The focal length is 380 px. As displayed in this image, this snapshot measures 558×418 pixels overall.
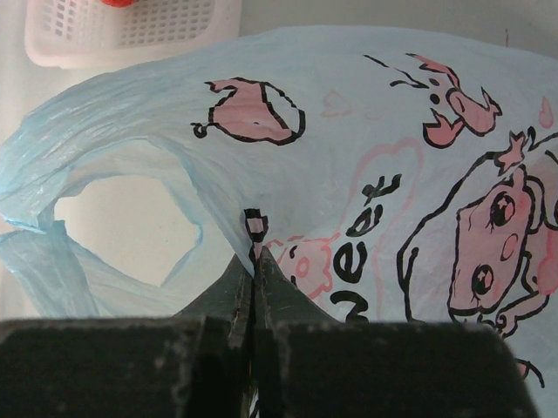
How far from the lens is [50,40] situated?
1.407 feet

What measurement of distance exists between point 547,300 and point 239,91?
0.305 meters

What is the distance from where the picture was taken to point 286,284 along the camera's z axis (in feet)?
0.337

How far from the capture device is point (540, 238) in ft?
1.003

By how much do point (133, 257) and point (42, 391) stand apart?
1.582ft

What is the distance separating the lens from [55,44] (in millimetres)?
434

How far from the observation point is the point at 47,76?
1.804ft

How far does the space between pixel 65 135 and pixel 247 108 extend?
0.264 ft

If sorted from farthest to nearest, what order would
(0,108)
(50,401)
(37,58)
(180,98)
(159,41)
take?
(0,108) → (159,41) → (37,58) → (180,98) → (50,401)

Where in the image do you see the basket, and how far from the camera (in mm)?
(135, 35), 495 mm

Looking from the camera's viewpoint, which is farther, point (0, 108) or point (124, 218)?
point (0, 108)

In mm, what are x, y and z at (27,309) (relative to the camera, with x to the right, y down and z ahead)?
(-380, 152, 538)

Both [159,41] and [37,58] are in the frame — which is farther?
[159,41]

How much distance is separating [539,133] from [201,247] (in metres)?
0.344

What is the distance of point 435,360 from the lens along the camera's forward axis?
0.033m

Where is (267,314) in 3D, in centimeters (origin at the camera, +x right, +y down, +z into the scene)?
(-0.3, 2.3, 8.1)

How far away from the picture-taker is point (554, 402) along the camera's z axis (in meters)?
0.320

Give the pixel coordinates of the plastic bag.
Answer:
(370,104)

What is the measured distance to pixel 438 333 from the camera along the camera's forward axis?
0.035 metres
